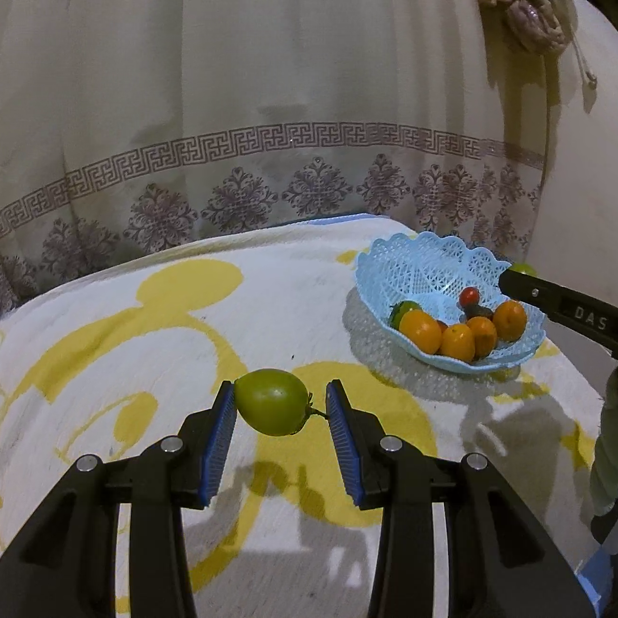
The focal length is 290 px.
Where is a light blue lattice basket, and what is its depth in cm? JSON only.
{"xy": [428, 269], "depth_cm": 33.5}
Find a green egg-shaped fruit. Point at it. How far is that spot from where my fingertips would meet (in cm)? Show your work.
Where the fingertips would meet: pixel (280, 389), depth ≈ 13.1 cm
Green egg-shaped fruit: pixel (269, 398), depth ≈ 10.7 cm
Ahead = object depth - fingertip depth = 10.7 - 13.1 = -2.4 cm
Right of the fingertips ≈ -0.4 cm
Down from the fingertips ≈ -0.3 cm
Distance = √(ahead² + right² + down²) = √((-2.4)² + (-0.4)² + (-0.3)²) = 2.5 cm
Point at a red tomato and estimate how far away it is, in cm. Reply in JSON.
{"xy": [470, 294], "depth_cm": 28.5}
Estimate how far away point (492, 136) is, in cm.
54.8
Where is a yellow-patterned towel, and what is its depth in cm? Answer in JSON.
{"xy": [103, 365], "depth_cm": 27.5}
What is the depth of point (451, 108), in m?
0.415
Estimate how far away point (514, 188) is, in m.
0.654
